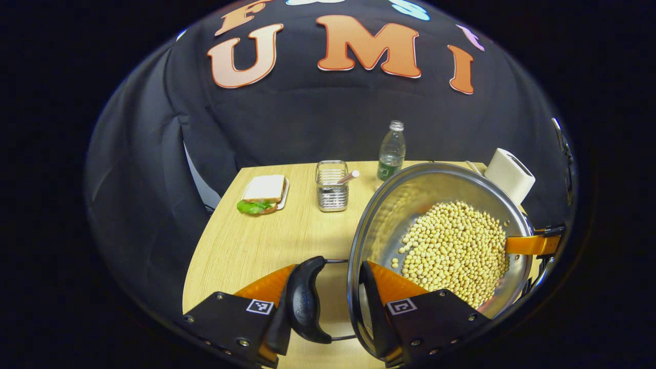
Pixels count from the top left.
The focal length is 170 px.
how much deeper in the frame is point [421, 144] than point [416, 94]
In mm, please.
159
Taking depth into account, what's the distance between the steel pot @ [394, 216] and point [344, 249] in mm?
185
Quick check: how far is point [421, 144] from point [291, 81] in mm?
555
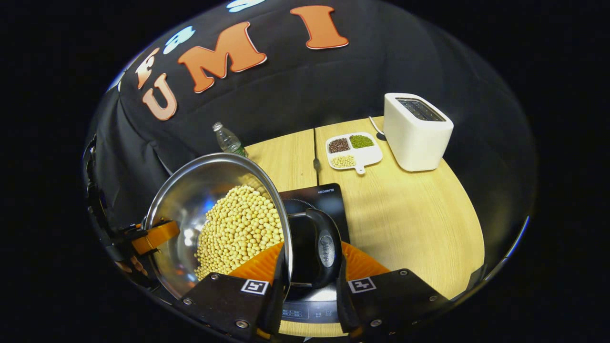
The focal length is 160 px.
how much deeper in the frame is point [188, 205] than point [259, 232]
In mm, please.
35
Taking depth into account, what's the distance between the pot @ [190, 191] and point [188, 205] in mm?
31
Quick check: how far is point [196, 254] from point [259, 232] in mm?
150
